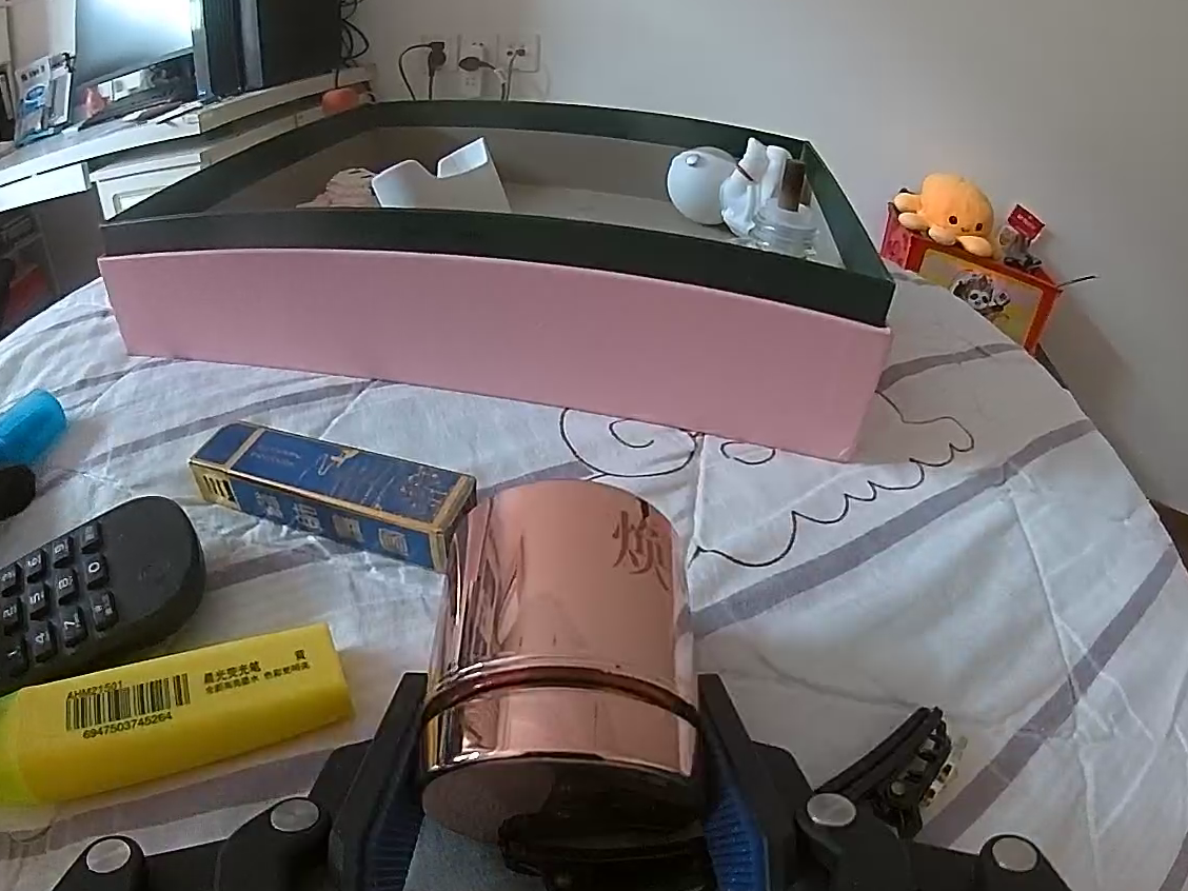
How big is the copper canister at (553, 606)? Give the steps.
Real size ≈ 5.9 cm
Edge pixels: (548, 480), (564, 836)
Size in pixels = √((564 − 548)² + (836 − 480)²) = 356 px
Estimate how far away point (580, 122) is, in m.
0.33
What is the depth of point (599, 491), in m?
0.11
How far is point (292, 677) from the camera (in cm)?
11.5
